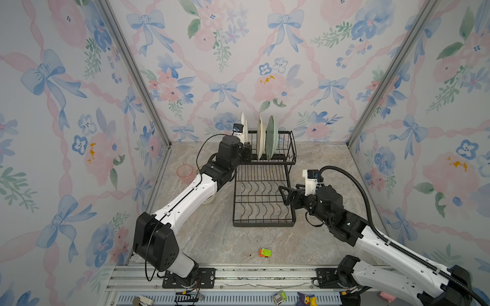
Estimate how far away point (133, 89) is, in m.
0.91
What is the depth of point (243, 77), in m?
0.94
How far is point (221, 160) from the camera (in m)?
0.60
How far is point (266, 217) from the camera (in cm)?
91.5
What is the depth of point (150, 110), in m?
1.03
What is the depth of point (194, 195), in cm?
50.6
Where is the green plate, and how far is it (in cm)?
(271, 148), 76.4 cm
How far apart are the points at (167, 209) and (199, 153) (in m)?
0.22
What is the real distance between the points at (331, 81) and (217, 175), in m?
0.79
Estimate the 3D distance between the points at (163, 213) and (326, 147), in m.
1.06
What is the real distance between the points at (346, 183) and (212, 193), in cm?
81.3
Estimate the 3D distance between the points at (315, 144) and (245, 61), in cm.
67.2
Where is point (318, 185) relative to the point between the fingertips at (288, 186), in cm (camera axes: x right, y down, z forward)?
7.6, -1.7, -11.4
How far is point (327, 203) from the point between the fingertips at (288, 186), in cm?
21.7
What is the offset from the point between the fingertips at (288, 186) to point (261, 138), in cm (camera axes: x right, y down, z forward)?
-10.6, -19.0, -0.2
